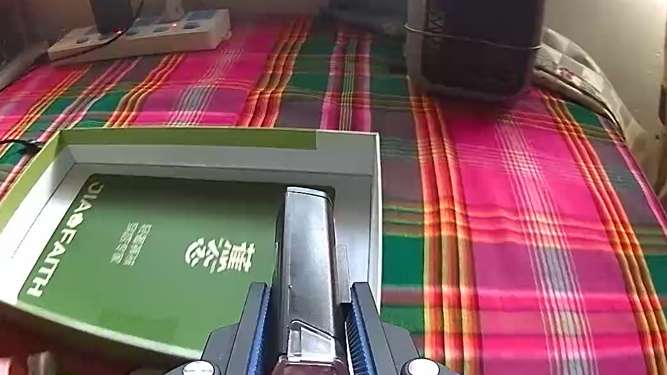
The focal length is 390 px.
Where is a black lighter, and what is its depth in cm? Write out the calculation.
Pixel: (308, 278)
Opposite edges: (273, 292), (336, 292)
Size in pixels = 336 - 273 = 63 px
True size ~ 1.8 cm
Distance = focal length * true size / size in pixels = 390 * 1.8 / 63 = 11.1 cm
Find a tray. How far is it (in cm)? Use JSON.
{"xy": [180, 151], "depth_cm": 26.1}
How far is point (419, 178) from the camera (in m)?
0.260
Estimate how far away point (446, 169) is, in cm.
26.4
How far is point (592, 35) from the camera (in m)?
0.403
